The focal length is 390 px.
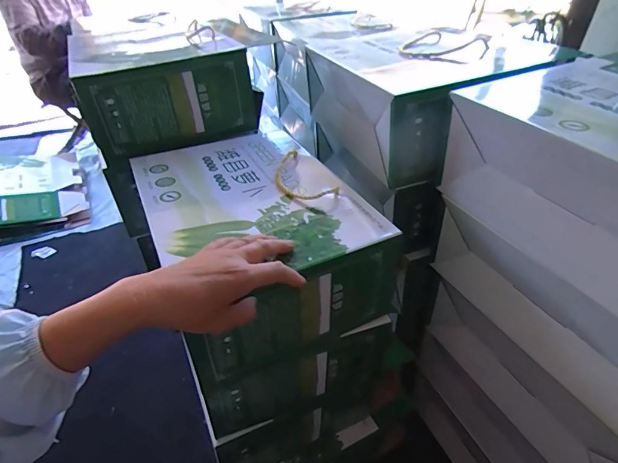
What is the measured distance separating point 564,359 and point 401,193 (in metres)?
0.296

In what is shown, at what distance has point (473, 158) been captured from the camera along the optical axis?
0.481 metres

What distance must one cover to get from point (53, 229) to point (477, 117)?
148.8 centimetres

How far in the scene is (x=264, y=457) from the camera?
0.647 meters

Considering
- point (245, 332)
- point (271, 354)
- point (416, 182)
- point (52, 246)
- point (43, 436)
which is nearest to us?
point (43, 436)

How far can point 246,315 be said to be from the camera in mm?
364

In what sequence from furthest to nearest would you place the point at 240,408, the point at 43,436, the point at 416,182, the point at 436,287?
the point at 436,287
the point at 416,182
the point at 240,408
the point at 43,436

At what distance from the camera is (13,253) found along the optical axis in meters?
1.315

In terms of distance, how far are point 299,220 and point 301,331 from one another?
0.435 feet

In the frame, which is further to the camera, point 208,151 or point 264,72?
point 264,72

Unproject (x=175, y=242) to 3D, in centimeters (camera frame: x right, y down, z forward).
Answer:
(-15.3, 1.2, 44.7)

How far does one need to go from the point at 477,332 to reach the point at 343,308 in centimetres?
26.7

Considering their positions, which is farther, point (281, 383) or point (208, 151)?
point (208, 151)

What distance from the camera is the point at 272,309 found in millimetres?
420

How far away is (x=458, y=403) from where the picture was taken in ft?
2.242

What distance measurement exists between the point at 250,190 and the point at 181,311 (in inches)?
9.64

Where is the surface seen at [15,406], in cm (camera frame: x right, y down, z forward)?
(-21.6, 12.9, 29.2)

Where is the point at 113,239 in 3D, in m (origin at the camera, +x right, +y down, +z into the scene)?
(-0.696, 0.029, 1.401)

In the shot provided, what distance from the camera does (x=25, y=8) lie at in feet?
4.349

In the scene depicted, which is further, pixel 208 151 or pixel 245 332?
pixel 208 151

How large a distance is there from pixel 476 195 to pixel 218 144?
40.1 centimetres

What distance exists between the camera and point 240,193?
531 millimetres

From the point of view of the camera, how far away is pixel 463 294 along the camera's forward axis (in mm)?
597
